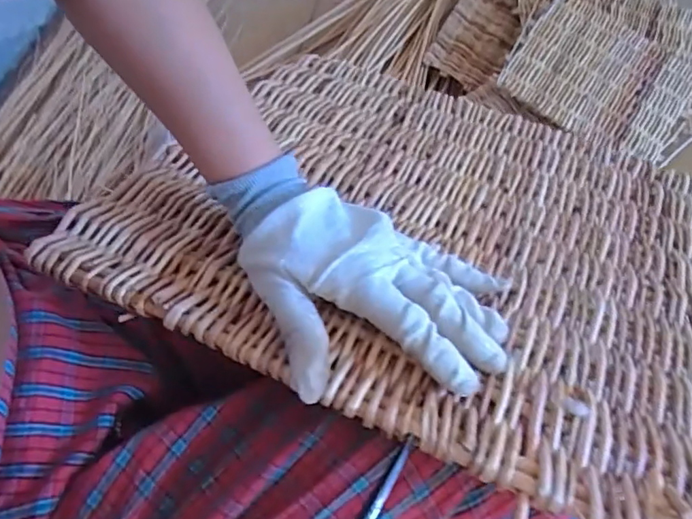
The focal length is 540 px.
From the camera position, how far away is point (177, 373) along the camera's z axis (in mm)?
416

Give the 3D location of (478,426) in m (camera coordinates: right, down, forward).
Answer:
(0.072, 0.089, 0.304)

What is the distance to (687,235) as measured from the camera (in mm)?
478

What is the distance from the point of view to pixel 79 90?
103.4cm

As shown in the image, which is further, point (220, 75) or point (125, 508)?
point (220, 75)

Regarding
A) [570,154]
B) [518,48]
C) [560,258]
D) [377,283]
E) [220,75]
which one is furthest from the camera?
[518,48]

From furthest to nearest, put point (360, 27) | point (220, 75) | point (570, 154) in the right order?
1. point (360, 27)
2. point (570, 154)
3. point (220, 75)

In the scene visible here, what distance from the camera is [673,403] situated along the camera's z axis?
13.09 inches

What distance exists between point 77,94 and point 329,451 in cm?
97.2

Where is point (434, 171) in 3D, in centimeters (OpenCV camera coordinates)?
(8.1, -8.2, 49.0)

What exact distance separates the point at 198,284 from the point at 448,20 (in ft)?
2.832

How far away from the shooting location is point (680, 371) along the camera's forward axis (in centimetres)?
35.2

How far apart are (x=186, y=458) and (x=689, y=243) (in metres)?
0.437

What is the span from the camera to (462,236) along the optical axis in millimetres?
427

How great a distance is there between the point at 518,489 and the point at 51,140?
3.324 ft

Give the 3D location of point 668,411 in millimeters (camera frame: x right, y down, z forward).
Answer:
(191, 88, 329)

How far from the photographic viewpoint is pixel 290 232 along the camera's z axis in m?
0.324

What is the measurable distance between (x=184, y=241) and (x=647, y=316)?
0.331m

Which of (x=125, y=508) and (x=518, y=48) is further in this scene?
(x=518, y=48)

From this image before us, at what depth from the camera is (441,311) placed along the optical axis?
318 millimetres

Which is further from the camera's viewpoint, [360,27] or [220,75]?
[360,27]

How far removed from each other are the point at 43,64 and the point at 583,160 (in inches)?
42.82

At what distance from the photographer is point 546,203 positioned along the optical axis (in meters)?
0.485
